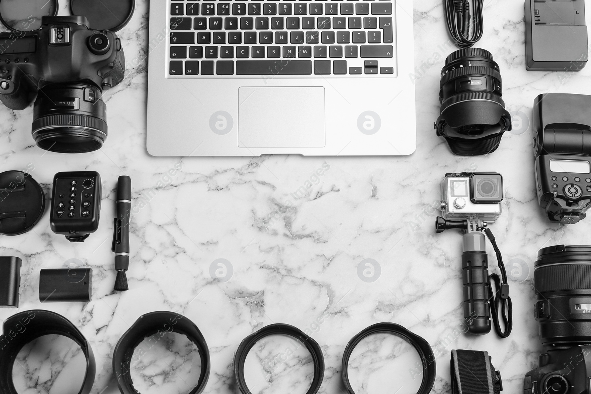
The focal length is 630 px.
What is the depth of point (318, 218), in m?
0.78
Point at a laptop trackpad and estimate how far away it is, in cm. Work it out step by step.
Position in the image: (281, 117)
Edges: (238, 117), (324, 116)
Size in the image = √((324 - 238)² + (117 - 116)²) = 86 px
True size ≈ 10.5 cm
Depth = focal length · true size / size in the image = 630 · 10.5 / 86 = 76.9 cm
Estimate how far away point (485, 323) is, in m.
0.72
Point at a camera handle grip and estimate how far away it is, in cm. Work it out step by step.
Position in the image: (475, 283)
Edges: (473, 231), (478, 334)
Size in the image = √((478 - 473)² + (334 - 231)²) = 103 px
True size ≈ 12.0 cm
Depth = focal length · true size / size in the image = 630 · 12.0 / 103 = 73.4 cm
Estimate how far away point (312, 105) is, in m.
0.78
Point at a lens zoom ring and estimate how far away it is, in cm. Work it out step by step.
Position in the image: (69, 122)
Edges: (33, 120), (106, 123)
Size in the image = √((106 - 33)² + (123 - 120)²) = 73 px
True size ≈ 8.4 cm
Depth = focal length · true size / size in the image = 630 · 8.4 / 73 = 72.5 cm
